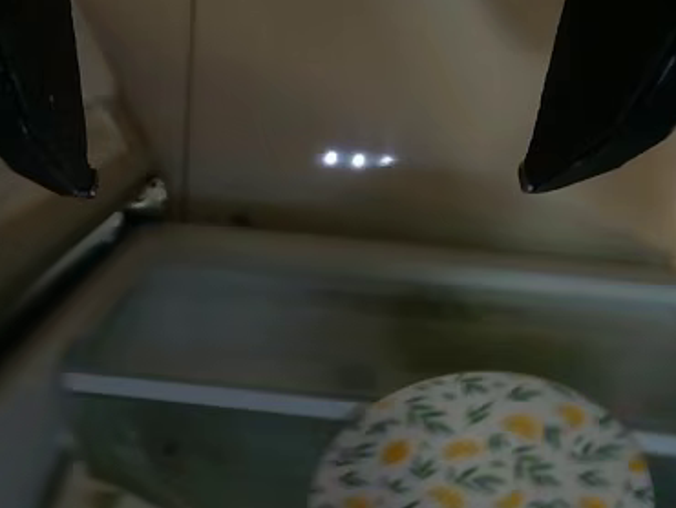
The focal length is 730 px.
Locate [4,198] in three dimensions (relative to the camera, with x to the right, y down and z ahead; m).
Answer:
(-0.138, -0.023, 0.288)

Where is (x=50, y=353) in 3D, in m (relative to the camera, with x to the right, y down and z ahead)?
(-0.112, 0.039, 0.272)

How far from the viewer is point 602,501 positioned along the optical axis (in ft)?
1.003

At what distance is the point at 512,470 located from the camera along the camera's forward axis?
0.986 ft

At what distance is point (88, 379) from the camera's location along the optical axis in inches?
11.11

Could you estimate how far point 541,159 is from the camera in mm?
113

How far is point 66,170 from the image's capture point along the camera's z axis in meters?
0.097

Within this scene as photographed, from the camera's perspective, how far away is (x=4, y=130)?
0.276 ft

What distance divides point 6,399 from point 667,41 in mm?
227

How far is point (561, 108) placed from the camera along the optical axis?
0.106m

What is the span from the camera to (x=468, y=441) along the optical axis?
0.971ft

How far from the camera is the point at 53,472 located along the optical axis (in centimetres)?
26.7

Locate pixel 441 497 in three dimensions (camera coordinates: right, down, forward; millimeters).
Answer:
(42, 100, 301)
